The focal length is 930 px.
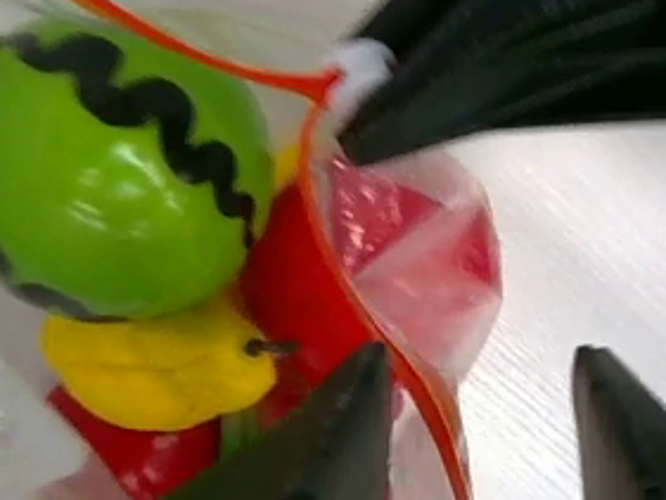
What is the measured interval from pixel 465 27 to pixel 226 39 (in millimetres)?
262

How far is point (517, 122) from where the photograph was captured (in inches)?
7.47

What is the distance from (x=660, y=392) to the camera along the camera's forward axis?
0.426 meters

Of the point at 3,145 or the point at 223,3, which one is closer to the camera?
the point at 3,145

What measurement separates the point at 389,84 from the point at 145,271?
0.263 feet

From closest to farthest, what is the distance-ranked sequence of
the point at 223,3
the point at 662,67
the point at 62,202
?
the point at 662,67 → the point at 62,202 → the point at 223,3

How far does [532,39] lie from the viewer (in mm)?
166

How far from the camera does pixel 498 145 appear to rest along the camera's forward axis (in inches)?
16.71

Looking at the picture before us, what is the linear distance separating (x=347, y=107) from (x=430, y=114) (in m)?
0.017

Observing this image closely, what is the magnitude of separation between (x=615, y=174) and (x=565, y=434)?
126mm

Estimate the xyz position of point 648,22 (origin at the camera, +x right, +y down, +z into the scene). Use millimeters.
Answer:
(59, -43, 165)

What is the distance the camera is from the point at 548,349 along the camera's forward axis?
423mm

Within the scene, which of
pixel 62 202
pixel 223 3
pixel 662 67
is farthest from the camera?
pixel 223 3

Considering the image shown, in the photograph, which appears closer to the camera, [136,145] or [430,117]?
[430,117]

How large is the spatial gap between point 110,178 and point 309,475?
0.142 m

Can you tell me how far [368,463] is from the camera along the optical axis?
4.63 inches

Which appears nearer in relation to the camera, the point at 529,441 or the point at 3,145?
the point at 3,145

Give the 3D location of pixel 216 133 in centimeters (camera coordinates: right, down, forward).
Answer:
(-2.7, -2.8, 23.4)

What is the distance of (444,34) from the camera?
0.561ft

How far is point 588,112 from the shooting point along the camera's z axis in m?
0.188

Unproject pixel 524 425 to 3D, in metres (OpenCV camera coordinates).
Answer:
(0.089, 0.081, 0.420)

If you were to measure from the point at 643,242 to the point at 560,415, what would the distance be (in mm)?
92

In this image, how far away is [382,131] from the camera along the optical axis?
0.188 metres
